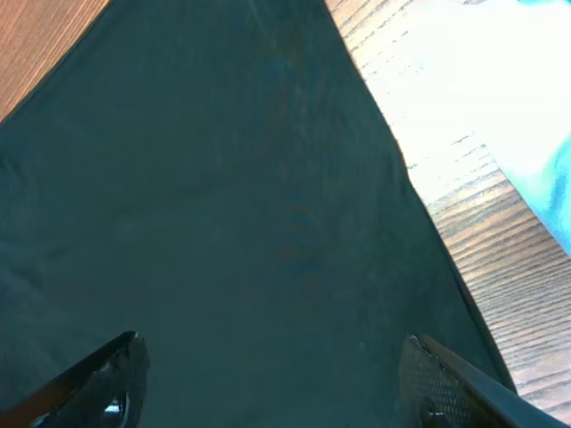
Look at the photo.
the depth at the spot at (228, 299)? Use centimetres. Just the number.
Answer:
31.3
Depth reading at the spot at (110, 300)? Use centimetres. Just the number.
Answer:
37.9
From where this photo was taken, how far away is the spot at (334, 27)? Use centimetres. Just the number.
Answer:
24.6
